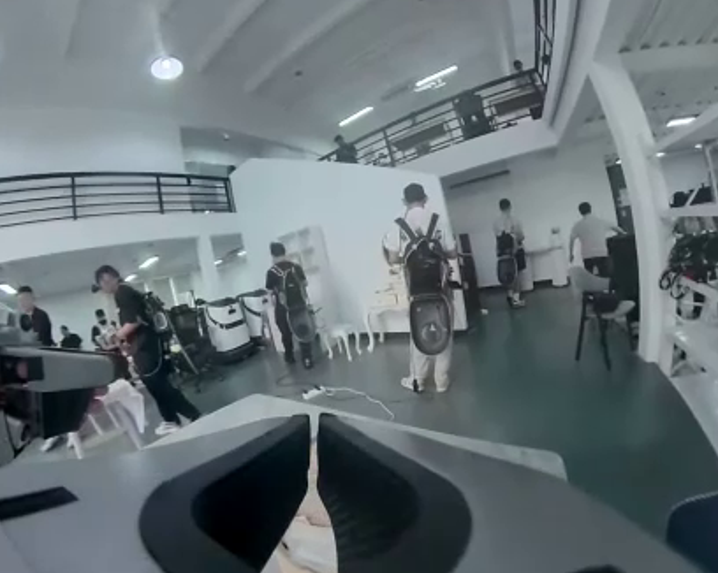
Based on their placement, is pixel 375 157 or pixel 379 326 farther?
pixel 375 157

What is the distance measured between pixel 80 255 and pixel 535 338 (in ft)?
21.357

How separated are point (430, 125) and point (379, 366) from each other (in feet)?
14.316

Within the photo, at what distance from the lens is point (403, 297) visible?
10.508 feet

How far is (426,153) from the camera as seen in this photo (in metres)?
4.717

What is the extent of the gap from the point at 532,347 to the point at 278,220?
404.5 centimetres

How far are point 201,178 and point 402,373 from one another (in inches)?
196.75

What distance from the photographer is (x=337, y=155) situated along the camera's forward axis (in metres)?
5.426

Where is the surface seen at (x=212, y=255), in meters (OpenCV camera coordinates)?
(-2.723, -0.575, 4.452)

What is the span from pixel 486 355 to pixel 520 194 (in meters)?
3.425

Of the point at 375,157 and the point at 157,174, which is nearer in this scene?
the point at 157,174

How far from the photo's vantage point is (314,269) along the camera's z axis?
4.020 metres

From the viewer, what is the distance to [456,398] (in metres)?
2.087

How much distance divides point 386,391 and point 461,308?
1588mm

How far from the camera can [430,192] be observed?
3.223 m

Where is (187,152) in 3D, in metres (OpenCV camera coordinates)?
(-4.008, -3.258, 5.098)

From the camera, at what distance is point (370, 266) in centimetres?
374.7

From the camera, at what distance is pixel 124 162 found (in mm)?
3345

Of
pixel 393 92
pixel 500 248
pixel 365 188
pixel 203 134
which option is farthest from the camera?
pixel 393 92

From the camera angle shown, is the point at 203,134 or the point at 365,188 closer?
the point at 365,188

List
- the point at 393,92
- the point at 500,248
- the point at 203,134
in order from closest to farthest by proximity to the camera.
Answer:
the point at 500,248, the point at 203,134, the point at 393,92

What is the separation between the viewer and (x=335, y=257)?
3963 mm

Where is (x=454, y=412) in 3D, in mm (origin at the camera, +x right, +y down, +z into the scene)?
(746, 950, 1911)
